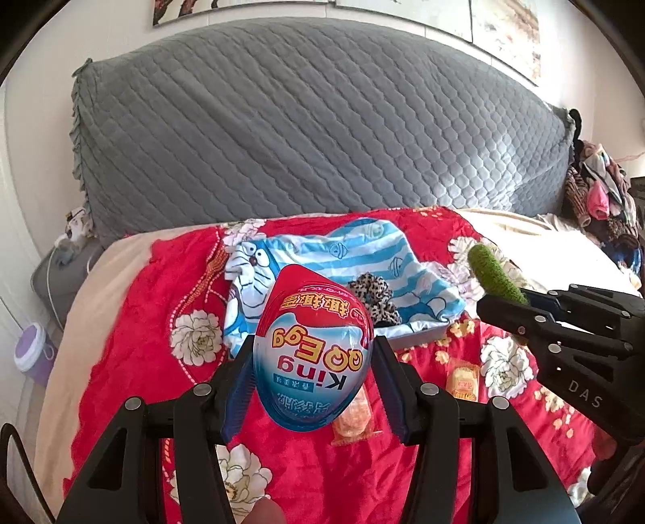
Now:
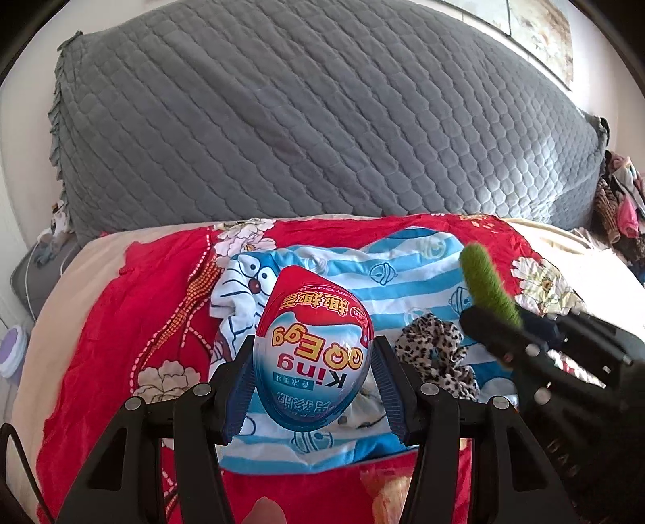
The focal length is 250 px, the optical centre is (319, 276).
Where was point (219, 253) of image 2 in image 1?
[226, 244]
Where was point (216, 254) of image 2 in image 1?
[224, 244]
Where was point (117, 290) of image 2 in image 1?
[149, 274]
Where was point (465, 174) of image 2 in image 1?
[419, 174]
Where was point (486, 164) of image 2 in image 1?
[440, 164]
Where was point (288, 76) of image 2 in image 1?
[271, 108]
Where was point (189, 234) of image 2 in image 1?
[202, 232]
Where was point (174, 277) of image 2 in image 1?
[195, 260]
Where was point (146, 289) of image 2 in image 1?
[175, 270]
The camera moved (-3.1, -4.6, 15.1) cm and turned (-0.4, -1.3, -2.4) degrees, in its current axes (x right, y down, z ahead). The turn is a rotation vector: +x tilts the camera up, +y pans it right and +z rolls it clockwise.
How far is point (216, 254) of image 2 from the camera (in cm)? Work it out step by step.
Same point in image 1: (224, 244)
Lens distortion: too large to triangulate
Estimated depth ~ 35.3 cm
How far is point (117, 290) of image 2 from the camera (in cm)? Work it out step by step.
Same point in image 1: (149, 274)
Lens distortion: too large to triangulate
Estimated depth ~ 28.4 cm
